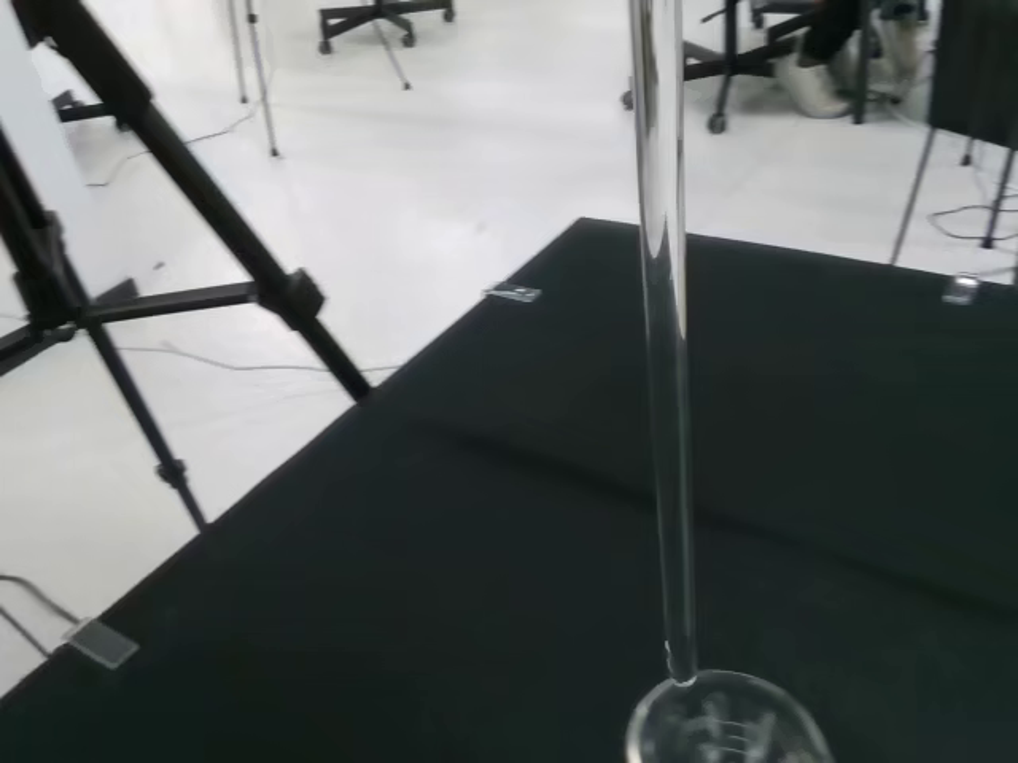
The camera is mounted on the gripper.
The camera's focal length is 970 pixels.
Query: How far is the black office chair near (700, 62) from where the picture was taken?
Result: Looking through the camera, the black office chair near (700, 62) is about 3.164m away.
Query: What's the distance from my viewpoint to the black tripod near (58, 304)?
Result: The black tripod near (58, 304) is at a depth of 0.724m.
